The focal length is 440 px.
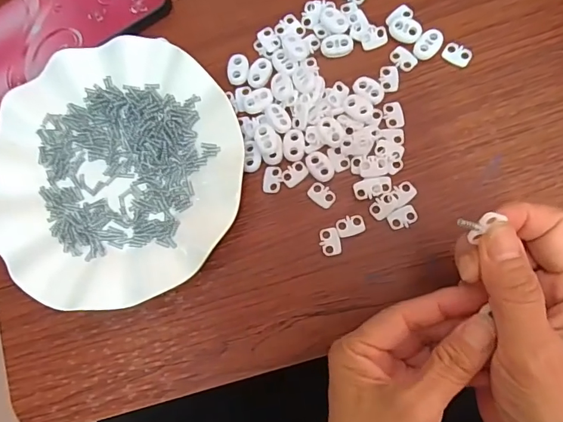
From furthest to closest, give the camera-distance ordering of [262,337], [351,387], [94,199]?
[94,199] > [262,337] > [351,387]

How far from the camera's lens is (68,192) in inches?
12.44

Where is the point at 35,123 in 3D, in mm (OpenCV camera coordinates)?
(-181, -64, 320)

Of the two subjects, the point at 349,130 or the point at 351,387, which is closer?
the point at 351,387

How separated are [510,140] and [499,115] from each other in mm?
19

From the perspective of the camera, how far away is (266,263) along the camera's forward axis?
29.8 centimetres

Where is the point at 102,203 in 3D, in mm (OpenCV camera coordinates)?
(-130, -5, 313)

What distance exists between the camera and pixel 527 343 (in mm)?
189

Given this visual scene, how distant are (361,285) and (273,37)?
19.0 centimetres

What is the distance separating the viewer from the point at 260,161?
0.309m

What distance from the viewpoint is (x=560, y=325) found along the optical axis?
0.204 m

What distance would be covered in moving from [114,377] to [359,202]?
20.6cm

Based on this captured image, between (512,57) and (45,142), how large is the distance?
0.337 m

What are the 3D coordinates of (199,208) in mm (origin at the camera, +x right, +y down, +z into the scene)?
(-56, -1, 296)

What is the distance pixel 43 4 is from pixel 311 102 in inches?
8.93

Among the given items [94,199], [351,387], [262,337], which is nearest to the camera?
[351,387]

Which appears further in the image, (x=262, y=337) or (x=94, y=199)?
(x=94, y=199)

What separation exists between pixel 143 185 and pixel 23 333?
13.5 centimetres

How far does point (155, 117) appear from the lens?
1.026ft

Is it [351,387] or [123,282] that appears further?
[123,282]

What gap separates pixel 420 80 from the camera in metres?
0.313

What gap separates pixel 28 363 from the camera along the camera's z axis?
0.298 metres

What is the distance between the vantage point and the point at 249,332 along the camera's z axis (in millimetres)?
288
